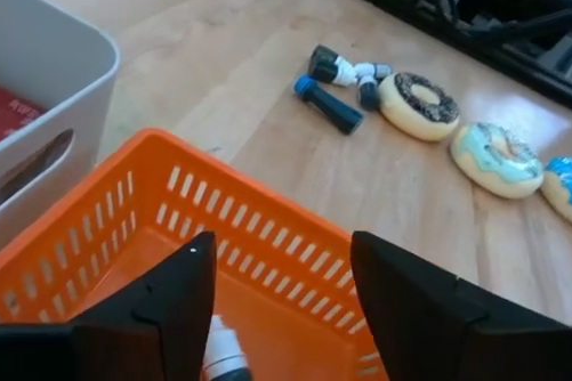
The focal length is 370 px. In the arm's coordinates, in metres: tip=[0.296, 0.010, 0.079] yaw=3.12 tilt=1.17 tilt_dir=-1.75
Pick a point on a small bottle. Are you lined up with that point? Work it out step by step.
Small bottle: at (226, 364)
Spot straight below the gripper: (204, 348)
Error right in the picture ≈ 0.007 m
Error up in the picture ≈ -0.010 m
Picture right, in the arm's axes = (cos(yaw), sin(yaw)) = (cos(3.12), sin(3.12)) = (-1.000, 0.022)
Picture up, in the arm's axes = (-sin(yaw), cos(yaw)) = (-0.022, -1.000)
Move = error right × picture right + error up × picture up = 0.007 × (-1.000, 0.022) + (-0.010) × (-0.022, -1.000) = (-0.007, 0.010) m
New position = tip + move = (0.296, 0.010) + (-0.007, 0.010) = (0.289, 0.020) m
Length of the move = √((-0.007)² + 0.010²) = 0.012 m
Lined up (within 0.02 m)? 0.012 < 0.02, so yes
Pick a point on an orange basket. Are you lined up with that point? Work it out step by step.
Orange basket: at (162, 193)
Spot straight below the gripper: (204, 348)
Error right in the picture ≈ -0.035 m
Error up in the picture ≈ 0.056 m
Picture right, in the arm's axes = (cos(yaw), sin(yaw)) = (cos(3.12), sin(3.12)) = (-1.000, 0.022)
Picture up, in the arm's axes = (-sin(yaw), cos(yaw)) = (-0.022, -1.000)
Move = error right × picture right + error up × picture up = -0.035 × (-1.000, 0.022) + 0.056 × (-0.022, -1.000) = (0.034, -0.057) m
New position = tip + move = (0.296, 0.010) + (0.034, -0.057) = (0.330, -0.047) m
Length of the move = √(0.034² + (-0.057)²) = 0.066 m
Lined up (within 0.02 m)? 0.066 ≥ 0.02, so no
